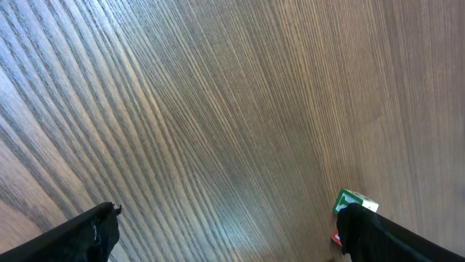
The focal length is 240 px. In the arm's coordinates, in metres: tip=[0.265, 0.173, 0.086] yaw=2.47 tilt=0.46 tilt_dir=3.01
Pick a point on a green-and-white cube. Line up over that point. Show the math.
Green-and-white cube: pixel (349, 196)
Spot straight below the gripper: (181, 147)
Offset right in the picture ≈ 0.185 m
Offset up in the picture ≈ -0.075 m
Picture right, in the arm's axes = (cos(yaw), sin(yaw)) = (cos(2.47), sin(2.47)) = (-0.783, 0.622)
Picture up, in the arm's axes = (-sin(yaw), cos(yaw)) = (-0.622, -0.783)
Move = offset right · picture right + offset up · picture up = 0.185 · (-0.783, 0.622) + (-0.075) · (-0.622, -0.783) = (-0.098, 0.174) m
Target = tip + move = (0.265, 0.173) + (-0.098, 0.174) = (0.167, 0.347) m
Distance to move = √((-0.098)² + 0.174²) = 0.200 m
Lined up to begin with (within 0.02 m)? 0.200 ≥ 0.02, so no
